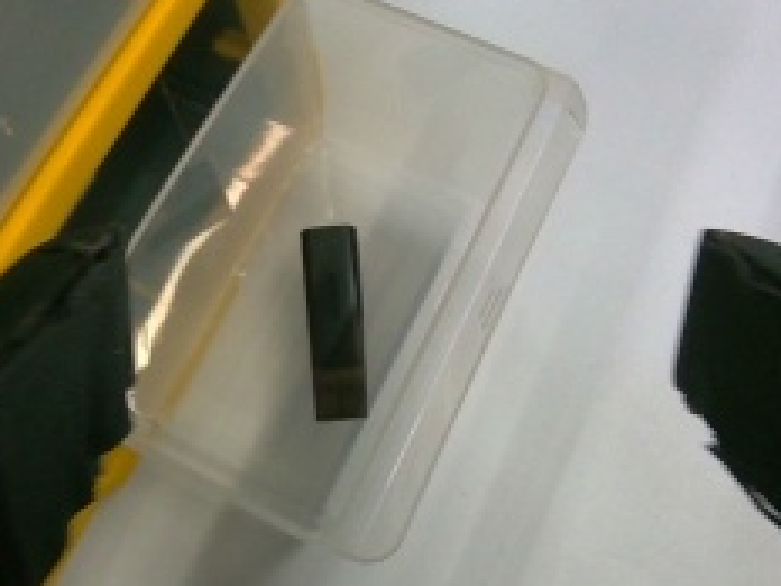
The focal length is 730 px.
In the real world, the longest dimension of the black block is about 5.9 cm.
Measured from the camera, the farther of the pulled-out drawer and the black block is the black block.
The physical width of the black block comes out to 1.6 cm.
The black block @ (334, 324) and the pulled-out drawer @ (503, 230) sit about 8.0 cm from each other.
